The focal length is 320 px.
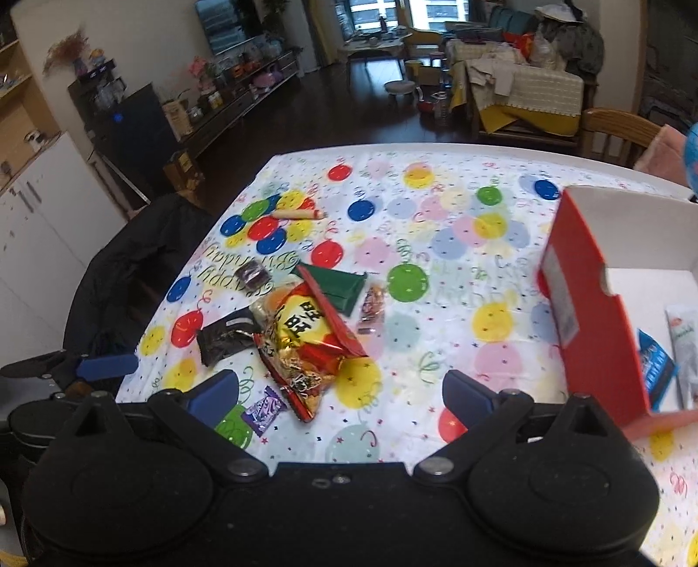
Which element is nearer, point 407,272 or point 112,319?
point 407,272

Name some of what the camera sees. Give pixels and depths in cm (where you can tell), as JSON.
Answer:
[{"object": "white packet", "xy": [685, 345]}, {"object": "red box", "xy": [598, 319], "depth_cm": 18.6}, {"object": "blue packet", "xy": [657, 369]}]

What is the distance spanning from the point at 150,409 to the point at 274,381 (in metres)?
0.231

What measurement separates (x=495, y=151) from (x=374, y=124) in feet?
6.849

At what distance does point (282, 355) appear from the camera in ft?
0.831

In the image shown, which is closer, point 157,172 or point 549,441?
point 549,441

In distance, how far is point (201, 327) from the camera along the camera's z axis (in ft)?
1.164

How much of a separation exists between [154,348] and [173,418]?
341 millimetres

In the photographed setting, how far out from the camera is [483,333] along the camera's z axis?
285mm

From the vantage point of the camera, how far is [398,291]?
33.4cm

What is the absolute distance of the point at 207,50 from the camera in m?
2.363

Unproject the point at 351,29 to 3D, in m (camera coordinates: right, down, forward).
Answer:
(0.136, -3.908, 3.545)

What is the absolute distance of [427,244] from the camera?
36.6 cm

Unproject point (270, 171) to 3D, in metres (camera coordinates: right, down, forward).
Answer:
(-0.129, -0.227, 0.547)

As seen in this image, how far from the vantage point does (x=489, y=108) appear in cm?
153.2

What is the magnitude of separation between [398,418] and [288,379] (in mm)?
98

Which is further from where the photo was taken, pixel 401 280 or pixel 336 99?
pixel 336 99

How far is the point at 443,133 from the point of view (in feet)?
6.506
